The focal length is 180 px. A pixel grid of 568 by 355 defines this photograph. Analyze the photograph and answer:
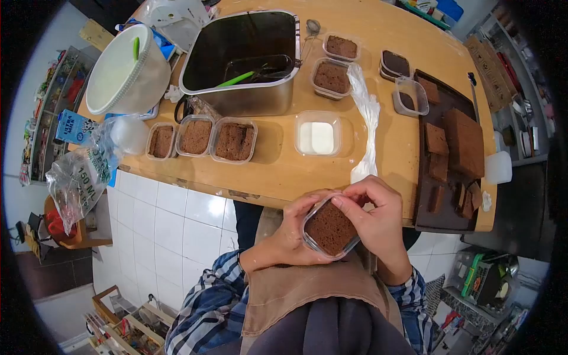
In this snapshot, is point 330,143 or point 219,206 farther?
point 219,206

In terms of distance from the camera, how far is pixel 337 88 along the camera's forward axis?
0.281 m

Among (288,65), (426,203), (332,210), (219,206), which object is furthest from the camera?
(219,206)

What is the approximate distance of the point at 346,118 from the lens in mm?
314

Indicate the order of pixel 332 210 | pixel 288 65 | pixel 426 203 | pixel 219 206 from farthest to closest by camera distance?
1. pixel 219 206
2. pixel 288 65
3. pixel 426 203
4. pixel 332 210

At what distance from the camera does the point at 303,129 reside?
0.315 m

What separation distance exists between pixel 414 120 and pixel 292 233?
34.1cm

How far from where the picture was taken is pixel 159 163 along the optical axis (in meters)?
0.342

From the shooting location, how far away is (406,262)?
202 mm

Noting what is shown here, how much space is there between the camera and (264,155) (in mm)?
325

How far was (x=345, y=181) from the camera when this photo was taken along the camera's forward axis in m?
0.313

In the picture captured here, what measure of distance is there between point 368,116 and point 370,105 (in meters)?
0.019

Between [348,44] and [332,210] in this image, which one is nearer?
[332,210]

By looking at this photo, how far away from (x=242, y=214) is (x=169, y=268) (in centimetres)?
110.5

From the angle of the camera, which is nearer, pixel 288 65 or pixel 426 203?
pixel 426 203

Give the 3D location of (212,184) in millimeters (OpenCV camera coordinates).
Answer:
(-137, 12, 329)

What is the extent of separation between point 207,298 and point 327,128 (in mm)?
354

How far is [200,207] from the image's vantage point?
108.8cm

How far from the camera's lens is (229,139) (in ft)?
0.957

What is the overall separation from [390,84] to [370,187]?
28.0 centimetres

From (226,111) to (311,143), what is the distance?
0.176 meters

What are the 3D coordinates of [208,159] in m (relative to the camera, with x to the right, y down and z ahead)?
(-0.148, -0.037, 0.333)

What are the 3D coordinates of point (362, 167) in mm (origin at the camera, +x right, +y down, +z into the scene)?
(120, -17, 261)
